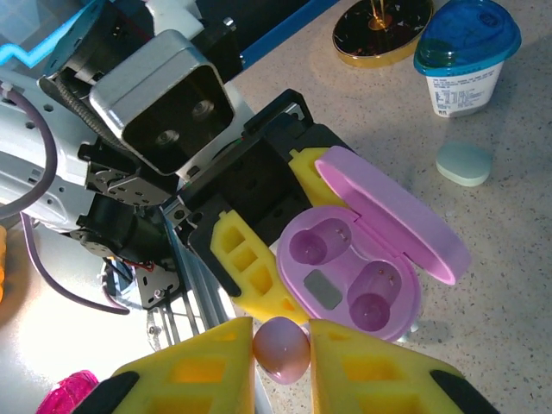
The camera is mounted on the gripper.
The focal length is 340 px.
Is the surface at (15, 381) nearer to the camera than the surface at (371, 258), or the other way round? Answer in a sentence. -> It's the surface at (371, 258).
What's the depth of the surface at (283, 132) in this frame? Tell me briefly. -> Looks like 16.3cm.
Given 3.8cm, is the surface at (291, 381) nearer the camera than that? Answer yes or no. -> No
